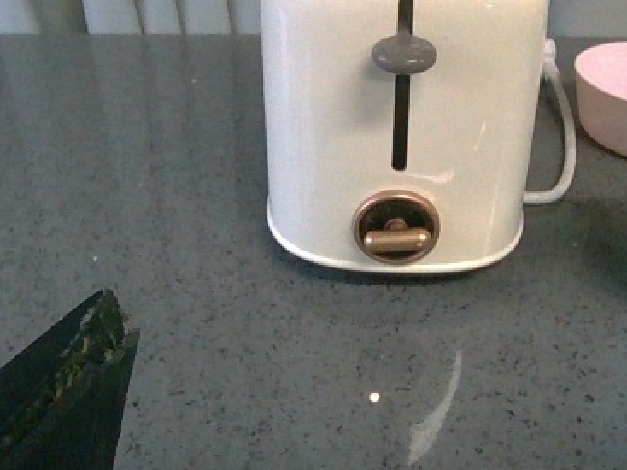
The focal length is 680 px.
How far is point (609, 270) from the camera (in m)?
0.35
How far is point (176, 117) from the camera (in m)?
0.50
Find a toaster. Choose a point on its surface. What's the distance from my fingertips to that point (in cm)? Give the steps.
Where the fingertips would meet: at (395, 297), depth ~ 10.2 cm
Toaster: at (405, 31), depth ~ 26.6 cm
Ahead = object depth - fingertip depth = 26.6 - 10.2 = 16.4 cm
Right of the fingertips ~ 1.8 cm
Down from the fingertips ~ -6.9 cm
Distance = sqrt(ahead**2 + right**2 + down**2) = sqrt(16.4**2 + 1.8**2 + (-6.9)**2) = 17.9 cm
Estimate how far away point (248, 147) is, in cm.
46.1
